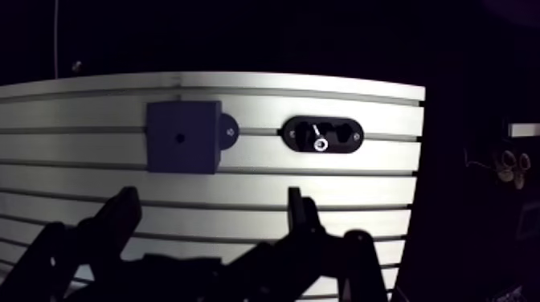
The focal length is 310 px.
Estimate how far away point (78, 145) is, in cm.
37.4
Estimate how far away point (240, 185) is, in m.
0.396
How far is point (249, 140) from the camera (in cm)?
38.5
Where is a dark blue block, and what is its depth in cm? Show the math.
Location: (182, 122)
Edge pixels: (184, 101), (184, 172)
Size in the image = 172 - 101 = 71 px
Physical size ~ 7.4 cm
Distance = focal length * physical size / size in the image = 310 * 7.4 / 71 = 32.3 cm
